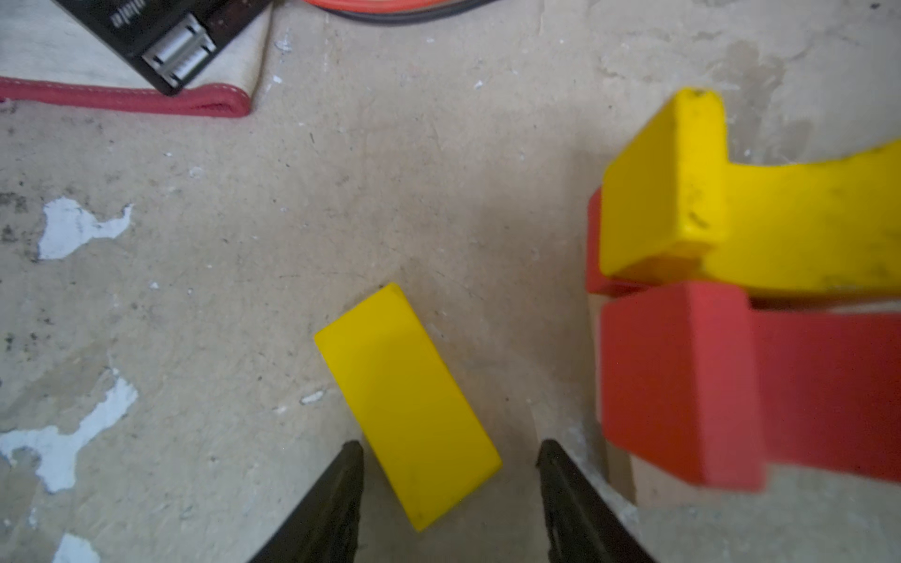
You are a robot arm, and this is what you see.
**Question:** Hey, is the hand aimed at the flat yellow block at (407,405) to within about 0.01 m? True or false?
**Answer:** false

